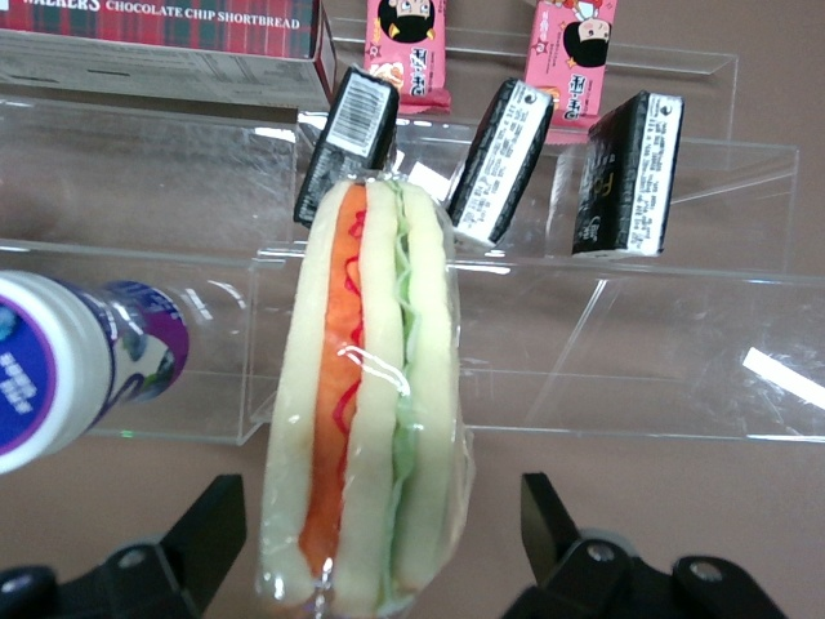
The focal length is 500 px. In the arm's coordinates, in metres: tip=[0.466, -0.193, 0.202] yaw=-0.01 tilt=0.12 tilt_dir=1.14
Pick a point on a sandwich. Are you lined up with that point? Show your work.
Sandwich: pixel (368, 461)
Where the gripper would land: (386, 480)
Offset right in the picture ~ -0.004 m
Offset up in the picture ~ 0.015 m
Picture right, in the arm's axes = (cos(yaw), sin(yaw)) = (cos(-0.01), sin(-0.01)) = (1.000, -0.010)
Picture up, in the arm's axes = (-sin(yaw), cos(yaw)) = (0.010, 1.000)
Move = offset right * picture right + offset up * picture up = -0.004 * (1.000, -0.010) + 0.015 * (0.010, 1.000) = (-0.004, 0.015) m
Target = tip + move = (0.466, -0.193) + (-0.004, 0.015) = (0.462, -0.178) m
Length of the move = sqrt((-0.004)**2 + 0.015**2) = 0.016 m
Lined up (within 0.02 m)? 0.016 < 0.02, so yes
